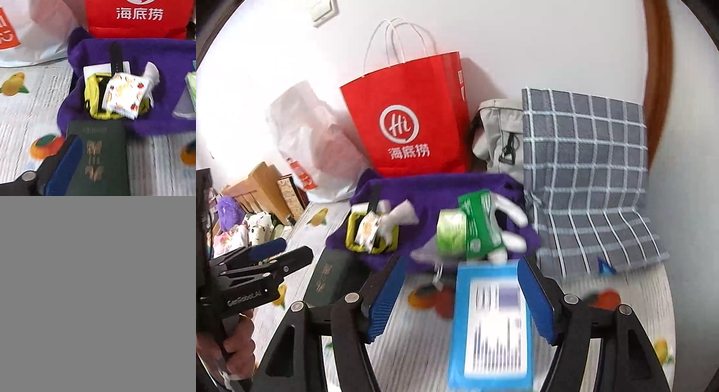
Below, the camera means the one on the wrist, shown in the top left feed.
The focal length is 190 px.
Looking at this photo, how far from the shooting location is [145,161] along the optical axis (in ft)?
0.888

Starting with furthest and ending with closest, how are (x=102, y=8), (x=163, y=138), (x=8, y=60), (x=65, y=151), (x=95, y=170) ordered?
(x=8, y=60) > (x=102, y=8) > (x=163, y=138) > (x=95, y=170) > (x=65, y=151)

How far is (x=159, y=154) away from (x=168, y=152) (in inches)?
0.62

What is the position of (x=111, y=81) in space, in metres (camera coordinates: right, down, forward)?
(0.021, -0.026, 0.302)

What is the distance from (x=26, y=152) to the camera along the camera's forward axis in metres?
0.299

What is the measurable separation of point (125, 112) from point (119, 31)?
20.2 cm

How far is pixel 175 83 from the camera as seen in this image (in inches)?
13.65

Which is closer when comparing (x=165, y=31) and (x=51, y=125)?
(x=51, y=125)

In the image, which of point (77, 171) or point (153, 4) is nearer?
point (77, 171)

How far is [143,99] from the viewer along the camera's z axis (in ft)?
0.929

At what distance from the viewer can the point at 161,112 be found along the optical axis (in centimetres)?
30.6

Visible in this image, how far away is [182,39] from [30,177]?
0.420 m

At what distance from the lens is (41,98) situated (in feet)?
1.185

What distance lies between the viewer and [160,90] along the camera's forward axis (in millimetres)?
340

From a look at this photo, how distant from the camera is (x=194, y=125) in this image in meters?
0.253

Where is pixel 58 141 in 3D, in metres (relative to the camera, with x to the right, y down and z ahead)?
(-0.067, 0.070, 0.306)

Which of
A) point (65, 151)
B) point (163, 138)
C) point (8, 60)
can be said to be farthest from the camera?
point (8, 60)

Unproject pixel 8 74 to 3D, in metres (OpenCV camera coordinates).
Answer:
(-0.211, -0.049, 0.410)

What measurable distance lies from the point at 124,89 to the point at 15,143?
21.2 centimetres

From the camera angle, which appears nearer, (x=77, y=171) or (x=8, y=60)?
(x=77, y=171)

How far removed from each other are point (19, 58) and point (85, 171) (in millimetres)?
288

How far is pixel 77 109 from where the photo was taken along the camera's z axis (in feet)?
0.980

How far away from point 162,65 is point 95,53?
145mm
